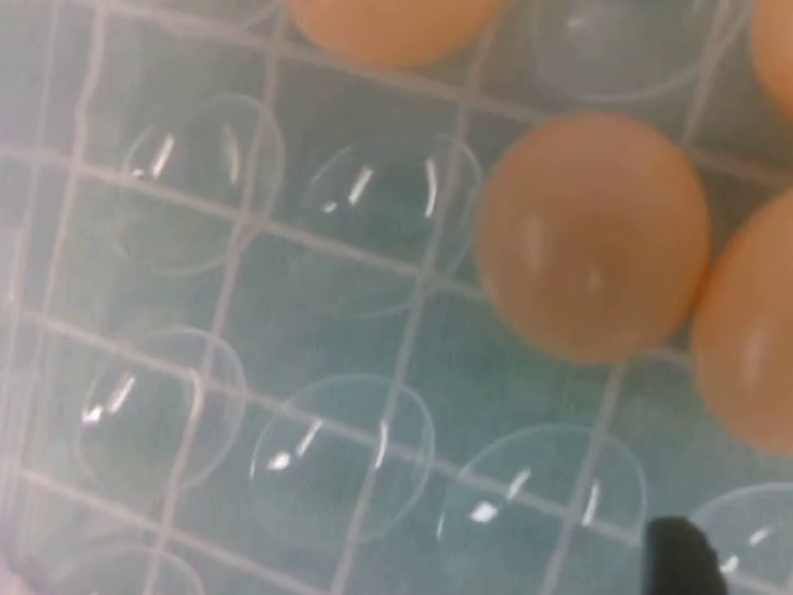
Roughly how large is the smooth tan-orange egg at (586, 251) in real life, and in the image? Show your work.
Physical size ≈ 4.4 cm
Edges: (550, 352), (634, 121)
Size in the image = √((634 - 550)² + (352 - 121)²) = 246 px
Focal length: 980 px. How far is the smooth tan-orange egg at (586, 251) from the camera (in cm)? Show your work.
Distance = focal length × physical size / size in the image = 980 × 4.4 / 246 = 17.5 cm
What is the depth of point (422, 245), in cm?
21.7
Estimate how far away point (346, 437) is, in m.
0.226
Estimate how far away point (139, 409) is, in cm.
24.2
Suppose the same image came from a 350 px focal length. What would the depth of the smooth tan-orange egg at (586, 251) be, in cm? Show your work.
Distance = focal length × physical size / size in the image = 350 × 4.4 / 246 = 6.3 cm
